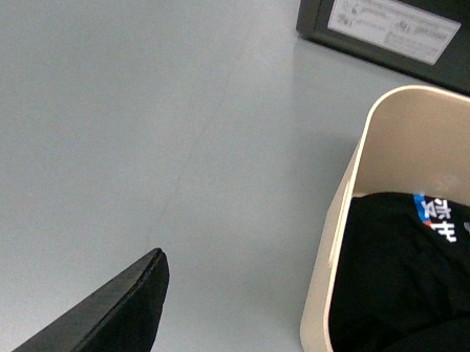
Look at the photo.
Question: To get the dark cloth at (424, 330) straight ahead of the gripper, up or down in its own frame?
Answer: Down

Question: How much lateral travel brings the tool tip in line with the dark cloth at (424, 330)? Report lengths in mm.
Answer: Right by 125 mm

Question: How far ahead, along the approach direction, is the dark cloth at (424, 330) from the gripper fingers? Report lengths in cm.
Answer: ~23 cm

